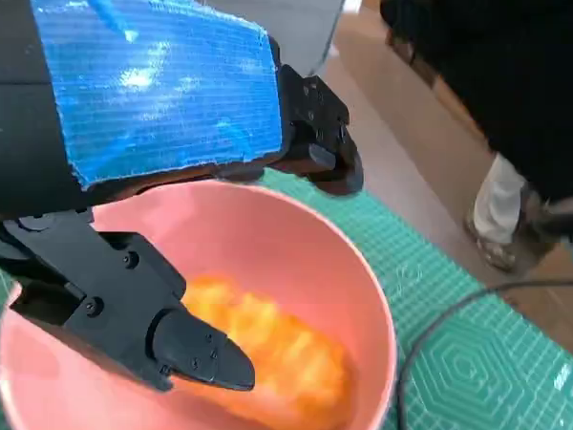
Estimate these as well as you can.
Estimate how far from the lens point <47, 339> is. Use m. 0.179
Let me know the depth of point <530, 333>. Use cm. 34.2
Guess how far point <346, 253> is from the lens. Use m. 0.253
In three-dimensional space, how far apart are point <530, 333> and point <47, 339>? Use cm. 38.0
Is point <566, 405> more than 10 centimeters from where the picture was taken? yep
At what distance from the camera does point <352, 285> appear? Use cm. 24.7
